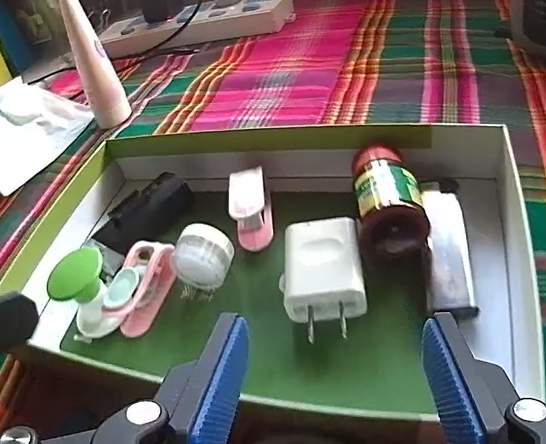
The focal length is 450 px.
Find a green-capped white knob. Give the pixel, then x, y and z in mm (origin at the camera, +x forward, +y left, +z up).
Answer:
(75, 274), at (195, 92, -24)

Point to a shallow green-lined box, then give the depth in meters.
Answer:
(525, 246), 0.150 meters

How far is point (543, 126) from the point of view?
0.805 feet

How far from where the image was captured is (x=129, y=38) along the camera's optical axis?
1.603 feet

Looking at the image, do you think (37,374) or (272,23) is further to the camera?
(272,23)

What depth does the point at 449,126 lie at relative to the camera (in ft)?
0.677

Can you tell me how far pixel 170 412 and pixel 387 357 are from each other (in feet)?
0.358

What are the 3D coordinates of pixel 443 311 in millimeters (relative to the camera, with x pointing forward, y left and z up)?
(166, -66, -35)

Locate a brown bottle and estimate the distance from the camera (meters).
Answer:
(387, 196), 0.182 meters

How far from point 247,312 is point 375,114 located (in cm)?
16.5

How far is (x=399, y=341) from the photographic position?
173mm

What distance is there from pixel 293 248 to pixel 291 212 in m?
0.048

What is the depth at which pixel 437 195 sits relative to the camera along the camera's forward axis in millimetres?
208

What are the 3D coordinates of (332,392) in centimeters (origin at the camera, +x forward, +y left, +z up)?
(16.5, -2.2, -6.6)

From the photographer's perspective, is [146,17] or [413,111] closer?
[413,111]

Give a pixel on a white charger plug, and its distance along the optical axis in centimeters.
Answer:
(323, 269), 18.1 centimeters

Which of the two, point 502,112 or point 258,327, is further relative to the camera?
point 502,112

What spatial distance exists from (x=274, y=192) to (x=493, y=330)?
0.456 feet

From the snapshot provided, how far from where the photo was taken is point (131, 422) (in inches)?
3.07

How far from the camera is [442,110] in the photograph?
0.914ft

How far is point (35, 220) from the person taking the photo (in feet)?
0.989
